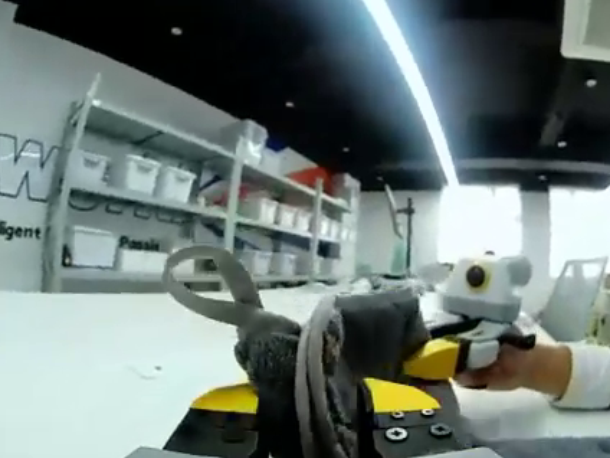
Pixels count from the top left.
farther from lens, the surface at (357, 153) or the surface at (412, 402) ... surface at (357, 153)
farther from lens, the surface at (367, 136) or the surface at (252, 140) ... surface at (367, 136)
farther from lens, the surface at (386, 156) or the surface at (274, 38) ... surface at (386, 156)
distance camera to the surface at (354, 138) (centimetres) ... 436
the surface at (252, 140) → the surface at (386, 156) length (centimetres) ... 265
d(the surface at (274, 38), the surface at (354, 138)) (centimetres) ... 232
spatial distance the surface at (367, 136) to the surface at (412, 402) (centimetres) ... 445
